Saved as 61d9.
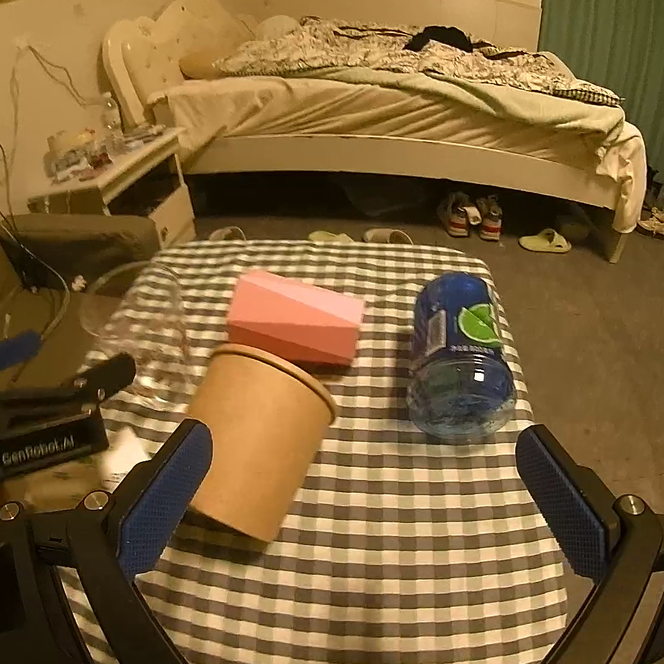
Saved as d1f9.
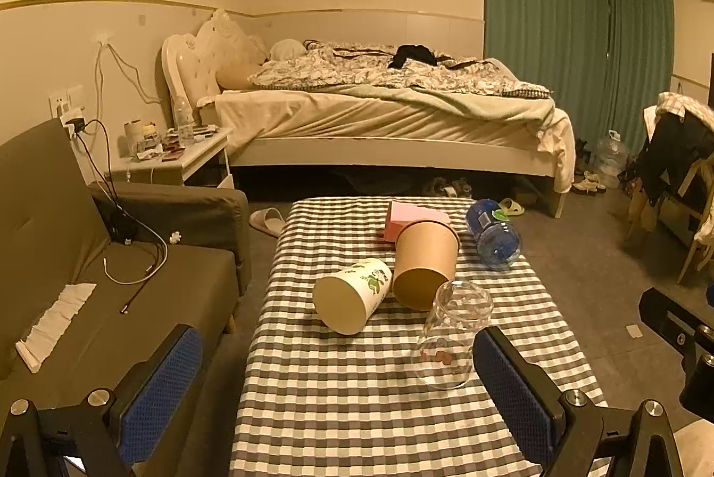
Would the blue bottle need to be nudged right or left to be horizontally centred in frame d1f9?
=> Left
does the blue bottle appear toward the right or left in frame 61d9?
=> Right
